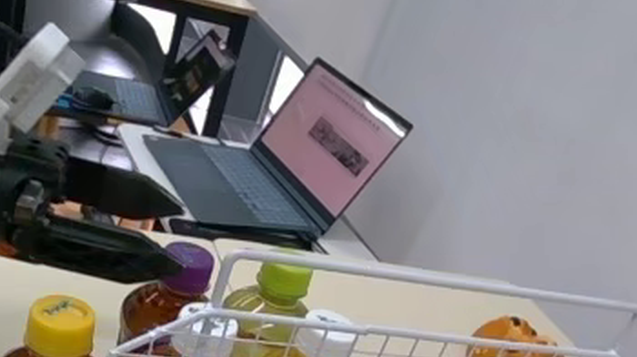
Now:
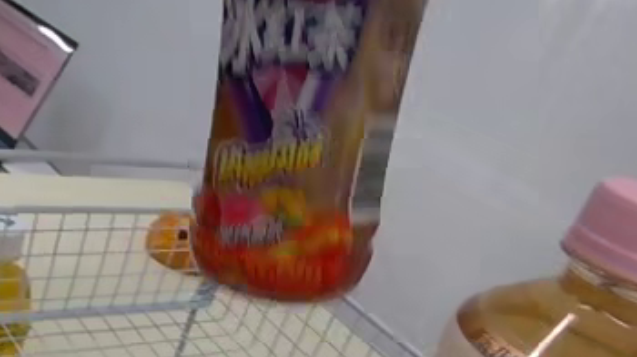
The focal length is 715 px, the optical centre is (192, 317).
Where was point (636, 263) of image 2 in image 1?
out of view
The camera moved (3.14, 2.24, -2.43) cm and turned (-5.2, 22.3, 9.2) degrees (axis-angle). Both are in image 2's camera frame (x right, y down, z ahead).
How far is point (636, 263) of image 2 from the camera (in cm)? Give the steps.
Match in image 1: out of view, so can't triangulate
Estimated depth ≈ 16.6 cm
